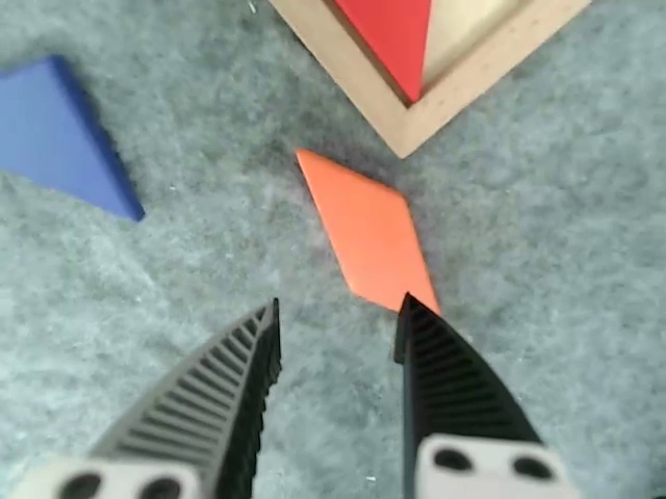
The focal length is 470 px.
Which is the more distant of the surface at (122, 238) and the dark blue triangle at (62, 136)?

surface at (122, 238)

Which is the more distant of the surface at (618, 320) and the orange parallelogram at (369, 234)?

surface at (618, 320)

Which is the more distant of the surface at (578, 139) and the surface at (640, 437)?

surface at (640, 437)

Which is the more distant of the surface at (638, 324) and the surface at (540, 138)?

surface at (638, 324)

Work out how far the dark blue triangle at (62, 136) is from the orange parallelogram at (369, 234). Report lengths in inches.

3.5

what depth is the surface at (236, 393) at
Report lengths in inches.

3.6

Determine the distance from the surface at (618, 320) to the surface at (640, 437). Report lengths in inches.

2.4

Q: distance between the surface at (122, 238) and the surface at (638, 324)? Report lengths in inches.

7.0

